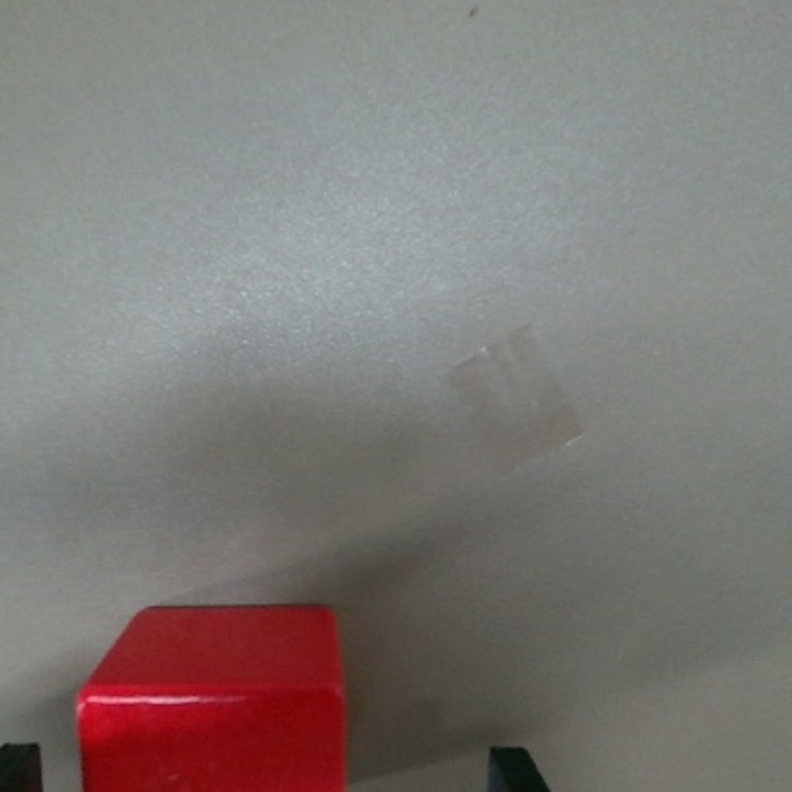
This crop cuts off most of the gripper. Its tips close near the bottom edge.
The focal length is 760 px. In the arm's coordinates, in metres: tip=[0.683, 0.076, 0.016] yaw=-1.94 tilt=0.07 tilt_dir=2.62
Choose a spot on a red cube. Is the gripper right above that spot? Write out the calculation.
Red cube: at (212, 767)
Going straight down, the gripper lands at: (267, 764)
Gap right in the image ≈ -0.009 m
Gap up in the image ≈ 0.012 m
Image right, in the arm's axes = (cos(yaw), sin(yaw)) = (cos(-1.94), sin(-1.94)) = (-0.361, -0.933)
Image up, in the arm's axes = (-sin(yaw), cos(yaw)) = (0.933, -0.361)
Move = gap right × image right + gap up × image up = -0.009 × (-0.361, -0.933) + 0.012 × (0.933, -0.361) = (0.014, 0.004) m
Goal = tip + move = (0.683, 0.076) + (0.014, 0.004) = (0.697, 0.080) m
Length of the move = √(0.014² + 0.004²) = 0.015 m
Lined up (within 0.02 m)? 0.015 < 0.02, so yes
